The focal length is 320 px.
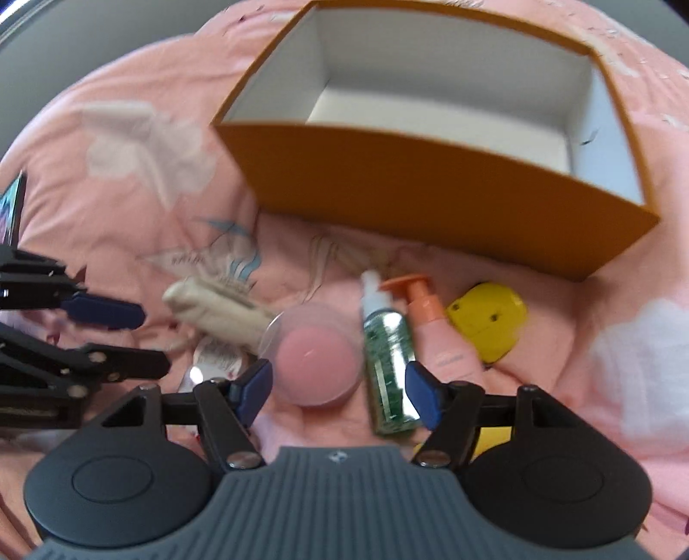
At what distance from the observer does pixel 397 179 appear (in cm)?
19.2

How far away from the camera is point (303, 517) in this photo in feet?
0.129

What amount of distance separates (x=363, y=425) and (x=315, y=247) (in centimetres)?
14.5

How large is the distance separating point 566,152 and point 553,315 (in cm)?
19.5

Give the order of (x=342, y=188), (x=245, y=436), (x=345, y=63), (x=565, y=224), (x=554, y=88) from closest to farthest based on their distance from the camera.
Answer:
(x=245, y=436), (x=565, y=224), (x=342, y=188), (x=554, y=88), (x=345, y=63)

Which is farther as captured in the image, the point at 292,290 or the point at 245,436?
the point at 292,290

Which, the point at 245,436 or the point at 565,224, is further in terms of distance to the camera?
the point at 565,224

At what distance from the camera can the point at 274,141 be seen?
188mm

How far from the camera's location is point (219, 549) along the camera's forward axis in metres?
0.033

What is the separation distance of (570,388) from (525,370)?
4.0cm

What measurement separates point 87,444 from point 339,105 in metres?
0.366

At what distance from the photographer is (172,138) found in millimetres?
239

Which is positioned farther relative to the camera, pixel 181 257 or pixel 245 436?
pixel 181 257

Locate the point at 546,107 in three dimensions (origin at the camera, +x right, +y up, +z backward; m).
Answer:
(0.241, 0.213, -0.276)

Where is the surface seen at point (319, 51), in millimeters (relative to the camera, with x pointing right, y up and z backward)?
(-23, 269, -295)

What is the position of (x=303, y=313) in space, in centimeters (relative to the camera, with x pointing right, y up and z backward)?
(-2.3, -1.5, -20.3)

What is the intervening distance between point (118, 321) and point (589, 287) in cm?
34.7

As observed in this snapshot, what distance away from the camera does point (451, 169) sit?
6.56 inches

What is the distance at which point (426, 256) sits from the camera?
0.251 m

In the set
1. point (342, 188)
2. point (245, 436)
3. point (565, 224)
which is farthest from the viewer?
point (342, 188)

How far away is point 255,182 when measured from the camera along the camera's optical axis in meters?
0.240

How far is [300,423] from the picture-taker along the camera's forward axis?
7.75 inches

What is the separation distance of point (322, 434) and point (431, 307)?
113 mm
